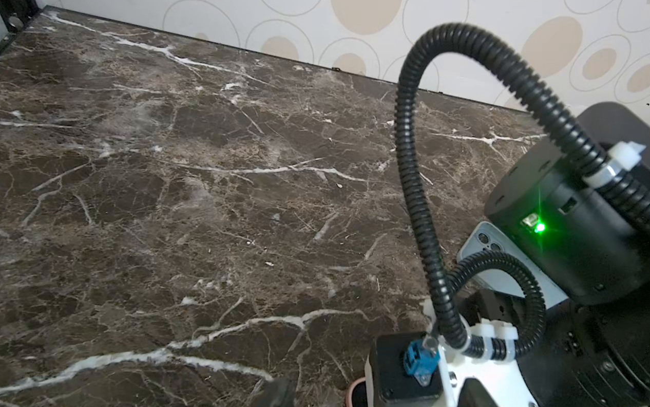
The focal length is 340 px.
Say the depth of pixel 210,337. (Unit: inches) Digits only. 11.0
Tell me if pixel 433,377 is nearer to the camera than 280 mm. Yes
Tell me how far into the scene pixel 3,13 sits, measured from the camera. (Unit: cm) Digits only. 49.3
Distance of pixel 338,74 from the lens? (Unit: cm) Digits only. 52.9
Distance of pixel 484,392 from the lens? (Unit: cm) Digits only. 8.3
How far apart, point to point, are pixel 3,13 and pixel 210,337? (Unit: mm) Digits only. 493
